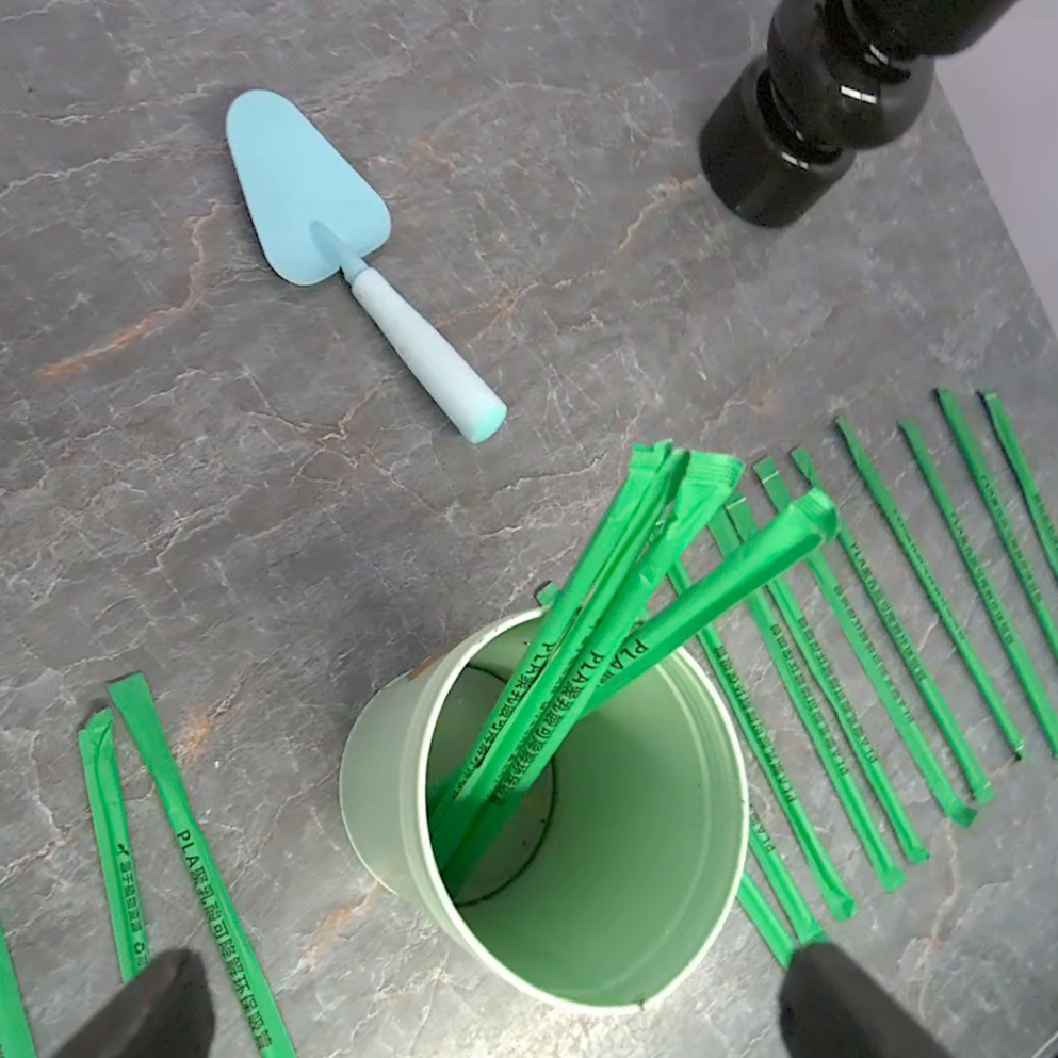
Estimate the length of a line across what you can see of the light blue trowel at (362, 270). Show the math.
Actual size ≈ 19.7 cm
Edges: (225, 125), (503, 419)
Size in pixels = √((503 - 225)² + (419 - 125)²) = 405 px
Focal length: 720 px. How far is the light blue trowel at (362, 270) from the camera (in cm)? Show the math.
Distance = focal length × actual size / size in pixels = 720 × 19.7 / 405 = 35.0 cm
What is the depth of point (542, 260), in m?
0.43
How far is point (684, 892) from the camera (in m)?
0.23
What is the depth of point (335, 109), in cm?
40.6
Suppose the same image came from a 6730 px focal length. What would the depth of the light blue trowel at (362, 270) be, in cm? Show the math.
Distance = focal length × actual size / size in pixels = 6730 × 19.7 / 405 = 327.4 cm
